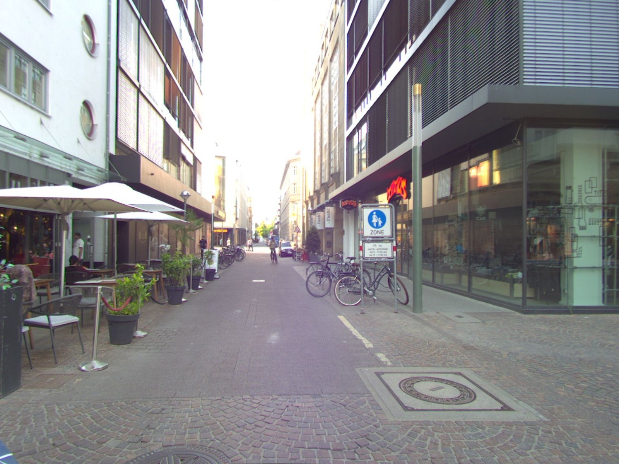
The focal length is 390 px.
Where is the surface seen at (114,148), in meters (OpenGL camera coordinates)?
(-7.67, 3.19, -14.58)

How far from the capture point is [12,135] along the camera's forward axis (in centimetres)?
870

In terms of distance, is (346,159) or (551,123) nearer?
(551,123)

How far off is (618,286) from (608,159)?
2.51 m

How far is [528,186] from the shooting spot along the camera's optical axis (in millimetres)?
8026

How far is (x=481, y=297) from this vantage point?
9.42m

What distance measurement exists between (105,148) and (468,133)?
12.4 m

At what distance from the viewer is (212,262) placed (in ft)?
51.6

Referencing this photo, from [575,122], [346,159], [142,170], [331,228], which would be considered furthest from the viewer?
[331,228]

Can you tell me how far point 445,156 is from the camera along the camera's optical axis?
11553mm

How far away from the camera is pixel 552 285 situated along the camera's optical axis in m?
8.37

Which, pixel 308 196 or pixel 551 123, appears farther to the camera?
pixel 308 196

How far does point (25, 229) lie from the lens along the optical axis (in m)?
10.7

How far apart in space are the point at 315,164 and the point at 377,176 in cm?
2619

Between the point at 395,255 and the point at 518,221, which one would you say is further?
the point at 518,221

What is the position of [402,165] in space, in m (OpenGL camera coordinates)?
(3.06, 2.15, -13.13)

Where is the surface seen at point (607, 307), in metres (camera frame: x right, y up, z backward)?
(5.81, -1.44, -8.06)

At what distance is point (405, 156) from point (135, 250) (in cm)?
1259

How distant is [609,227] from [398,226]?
13.9 ft

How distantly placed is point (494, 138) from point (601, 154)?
2044mm

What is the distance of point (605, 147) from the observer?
8.60 meters

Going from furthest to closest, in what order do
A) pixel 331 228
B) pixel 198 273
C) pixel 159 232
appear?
pixel 331 228 → pixel 159 232 → pixel 198 273

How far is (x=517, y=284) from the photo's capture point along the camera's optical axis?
30.3 feet
